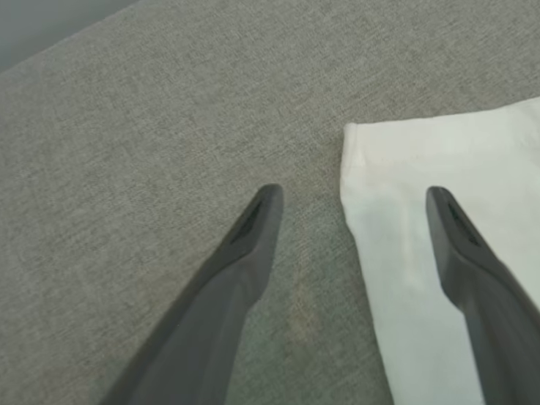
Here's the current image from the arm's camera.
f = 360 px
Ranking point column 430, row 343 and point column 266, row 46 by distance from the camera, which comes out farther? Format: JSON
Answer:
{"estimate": "point column 266, row 46"}
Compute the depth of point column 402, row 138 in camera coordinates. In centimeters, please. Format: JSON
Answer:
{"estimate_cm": 14.1}
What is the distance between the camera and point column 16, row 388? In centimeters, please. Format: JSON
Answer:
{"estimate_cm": 13.9}
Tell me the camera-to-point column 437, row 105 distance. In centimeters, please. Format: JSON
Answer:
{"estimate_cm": 14.2}
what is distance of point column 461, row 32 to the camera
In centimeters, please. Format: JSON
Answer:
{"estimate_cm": 15.0}
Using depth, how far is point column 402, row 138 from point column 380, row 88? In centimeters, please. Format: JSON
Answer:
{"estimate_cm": 2.5}
